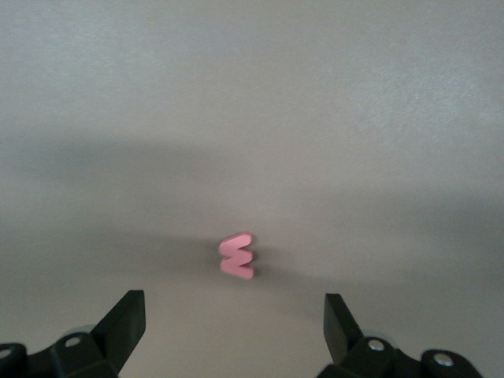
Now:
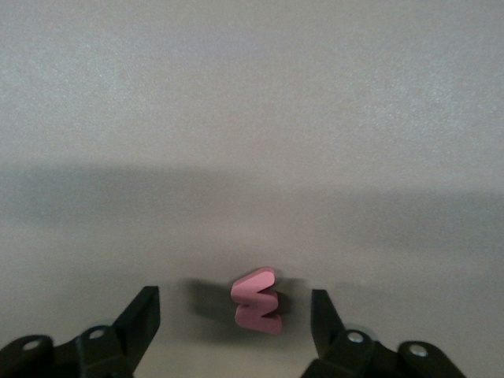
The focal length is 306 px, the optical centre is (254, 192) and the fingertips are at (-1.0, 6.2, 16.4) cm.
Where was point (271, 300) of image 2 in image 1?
[247, 255]
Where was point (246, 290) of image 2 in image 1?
[229, 247]
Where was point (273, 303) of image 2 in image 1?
[249, 257]
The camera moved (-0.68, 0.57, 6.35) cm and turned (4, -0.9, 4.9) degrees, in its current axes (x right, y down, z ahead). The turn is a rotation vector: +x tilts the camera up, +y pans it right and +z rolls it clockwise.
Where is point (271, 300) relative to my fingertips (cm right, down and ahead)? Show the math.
In image 1: (247, 255)
Lens distortion: small
With the camera's turn undone = (247, 255) rotated by (-4, 0.9, -4.9) degrees = (258, 278)
Parallax in y = 278 - 300 = -22 px
Pixels from centre = 278 - 192 = 86 px
Depth = (focal length × move down - pixels from centre × move ahead) / parallax = (306 × 0.57 - 86 × 6.35) / (-22) = (174.42 - 546.1) / (-22) = -371.68 / (-22) = 16.9 cm
Right of the camera = (x - centre x) × depth / focal length = (271 - 254) × 16.9 / 306 = 0.9 cm
Down from the camera = (y - centre y) × depth / focal length = (300 - 192) × 16.9 / 306 = 6.0 cm
Offset = (right, down, depth) - fingertips = (0.9, 6.0, 16.9) - (-1.0, 6.2, 16.4) = (1.9, -0.2, 0.5) cm
If I closed now, would that point be between the fingertips? yes
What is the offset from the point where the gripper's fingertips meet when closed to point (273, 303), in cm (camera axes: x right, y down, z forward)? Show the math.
In image 1: (249, 257)
Lens distortion: small
With the camera's turn undone = (249, 257) rotated by (-4, 0.9, -4.9) degrees = (260, 280)
Parallax in y = 280 - 303 = -23 px
Pixels from centre = 280 - 192 = 88 px
Depth = (focal length × move down - pixels from centre × move ahead) / parallax = (306 × 0.57 - 88 × 6.35) / (-23) = (174.42 - 558.8) / (-23) = -384.38 / (-23) = 16.7 cm
Right of the camera = (x - centre x) × depth / focal length = (273 - 254) × 16.7 / 306 = 1.0 cm
Down from the camera = (y - centre y) × depth / focal length = (303 - 192) × 16.7 / 306 = 6.1 cm
Offset = (right, down, depth) - fingertips = (1.0, 6.1, 16.7) - (-1.0, 6.2, 16.4) = (2.0, -0.1, 0.3) cm
If I closed now, would that point be between the fingertips? maybe
